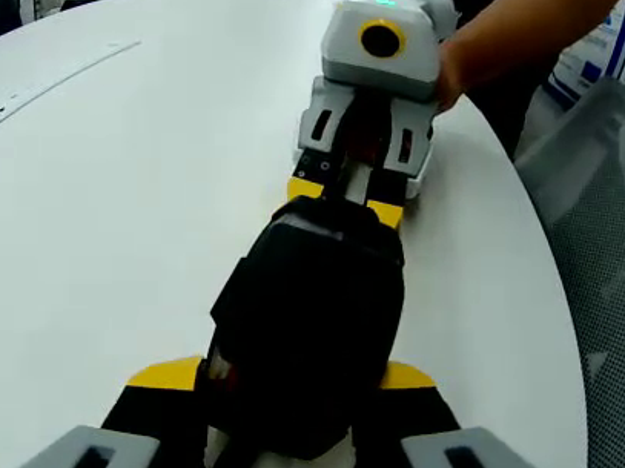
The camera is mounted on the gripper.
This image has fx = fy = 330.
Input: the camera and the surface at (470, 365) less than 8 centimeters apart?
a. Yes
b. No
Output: b.
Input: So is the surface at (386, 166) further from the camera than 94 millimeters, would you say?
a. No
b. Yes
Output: b.
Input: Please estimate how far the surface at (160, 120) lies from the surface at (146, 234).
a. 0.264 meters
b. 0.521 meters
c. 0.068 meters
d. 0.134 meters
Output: d.
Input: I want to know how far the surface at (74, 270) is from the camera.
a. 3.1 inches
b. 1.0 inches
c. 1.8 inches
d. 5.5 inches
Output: d.
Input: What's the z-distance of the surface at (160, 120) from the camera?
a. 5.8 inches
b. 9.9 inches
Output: b.
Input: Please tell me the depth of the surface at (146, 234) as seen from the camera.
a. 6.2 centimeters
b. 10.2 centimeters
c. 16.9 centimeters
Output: c.
